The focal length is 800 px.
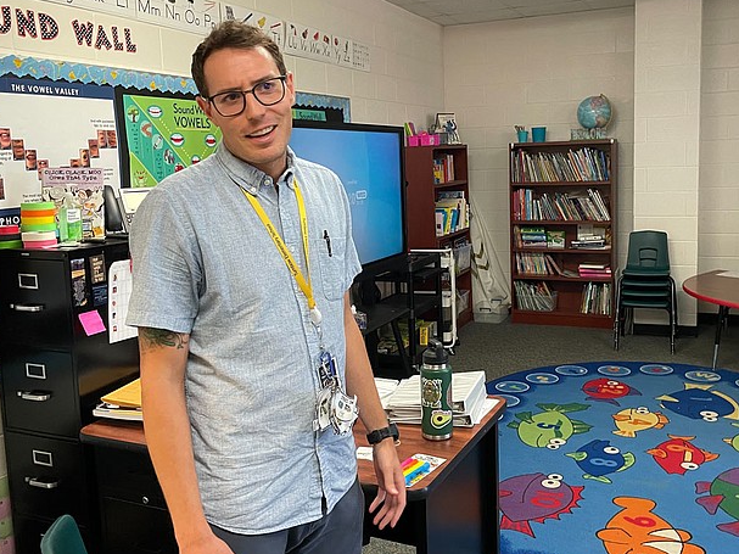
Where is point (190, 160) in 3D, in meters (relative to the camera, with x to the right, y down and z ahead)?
(-0.86, -0.56, 3.88)

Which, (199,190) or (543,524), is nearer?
(199,190)

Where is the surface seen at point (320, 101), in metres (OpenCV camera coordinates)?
(-0.31, -1.11, 5.09)

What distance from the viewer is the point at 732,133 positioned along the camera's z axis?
6.31 meters

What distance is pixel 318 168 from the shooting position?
1.67 metres

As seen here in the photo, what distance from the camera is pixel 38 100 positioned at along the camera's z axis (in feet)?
9.94

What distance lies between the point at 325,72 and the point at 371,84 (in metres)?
0.69

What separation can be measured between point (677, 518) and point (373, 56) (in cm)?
388

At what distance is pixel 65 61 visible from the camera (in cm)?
318

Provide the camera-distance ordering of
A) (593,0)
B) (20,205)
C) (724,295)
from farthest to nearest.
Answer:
(593,0) → (724,295) → (20,205)

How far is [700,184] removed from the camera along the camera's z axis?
6452mm

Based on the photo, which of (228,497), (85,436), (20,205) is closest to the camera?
(228,497)

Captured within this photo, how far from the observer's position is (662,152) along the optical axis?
20.3ft

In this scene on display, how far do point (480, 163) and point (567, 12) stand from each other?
147 centimetres

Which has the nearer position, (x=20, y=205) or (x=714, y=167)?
(x=20, y=205)

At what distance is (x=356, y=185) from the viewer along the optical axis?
4.22 m

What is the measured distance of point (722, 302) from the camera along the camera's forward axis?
4.85m

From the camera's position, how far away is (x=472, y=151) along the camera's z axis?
7233 millimetres

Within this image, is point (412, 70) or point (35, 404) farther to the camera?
point (412, 70)

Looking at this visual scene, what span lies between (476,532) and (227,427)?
1.35 meters

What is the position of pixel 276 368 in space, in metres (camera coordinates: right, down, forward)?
(-0.16, 0.16, 1.40)

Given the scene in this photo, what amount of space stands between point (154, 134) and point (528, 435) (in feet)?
7.89

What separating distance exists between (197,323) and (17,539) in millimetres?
1847
